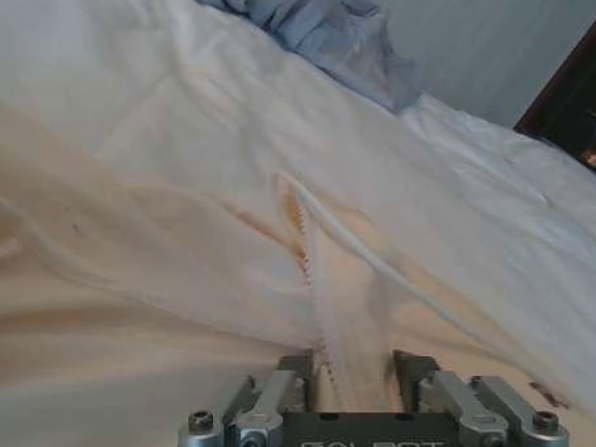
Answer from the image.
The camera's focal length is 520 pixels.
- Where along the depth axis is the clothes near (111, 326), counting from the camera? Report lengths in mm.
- 196 millimetres
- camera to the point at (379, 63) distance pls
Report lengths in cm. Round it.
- 89 centimetres
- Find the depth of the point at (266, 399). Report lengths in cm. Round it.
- 14 centimetres
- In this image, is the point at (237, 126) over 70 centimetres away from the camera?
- no
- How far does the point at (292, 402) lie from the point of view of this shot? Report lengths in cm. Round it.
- 15 centimetres
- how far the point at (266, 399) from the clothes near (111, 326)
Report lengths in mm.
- 86 millimetres
